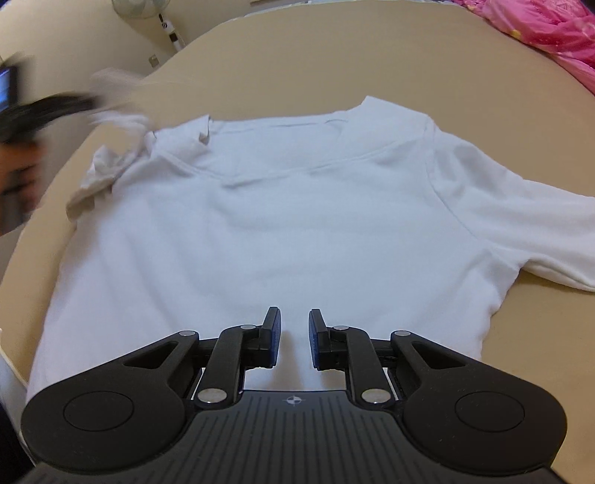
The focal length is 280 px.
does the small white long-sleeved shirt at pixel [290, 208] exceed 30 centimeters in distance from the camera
nope
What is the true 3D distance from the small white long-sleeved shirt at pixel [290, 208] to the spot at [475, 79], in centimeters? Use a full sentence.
The Euclidean distance from the small white long-sleeved shirt at pixel [290, 208] to the spot at [475, 79] measures 39.2 centimeters.
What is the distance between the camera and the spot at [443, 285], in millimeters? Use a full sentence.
The range from the camera to the spot at [443, 285] is 170 millimeters.
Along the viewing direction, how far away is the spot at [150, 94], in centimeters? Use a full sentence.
Seen from the camera, the spot at [150, 94] lies at a depth of 56.1 centimeters.
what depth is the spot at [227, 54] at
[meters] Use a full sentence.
Measured from the camera, the spot at [227, 54] is 0.578 meters away.
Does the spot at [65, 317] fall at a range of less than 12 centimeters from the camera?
nope
